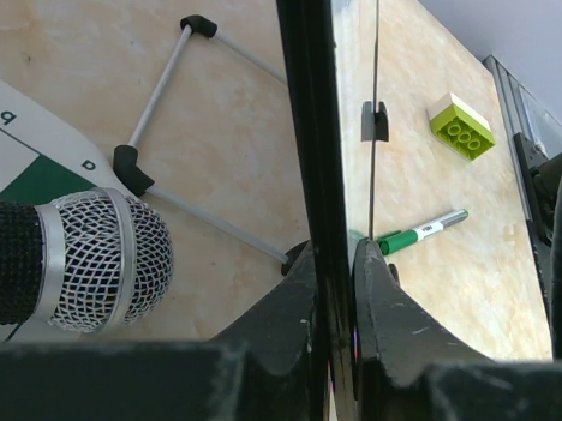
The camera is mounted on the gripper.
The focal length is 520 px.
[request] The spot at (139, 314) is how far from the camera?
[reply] about 19 cm
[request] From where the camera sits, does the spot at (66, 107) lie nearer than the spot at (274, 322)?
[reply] no
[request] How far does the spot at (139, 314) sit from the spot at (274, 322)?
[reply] about 11 cm
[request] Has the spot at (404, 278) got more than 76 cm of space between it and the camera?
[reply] no
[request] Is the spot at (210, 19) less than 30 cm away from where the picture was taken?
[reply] no
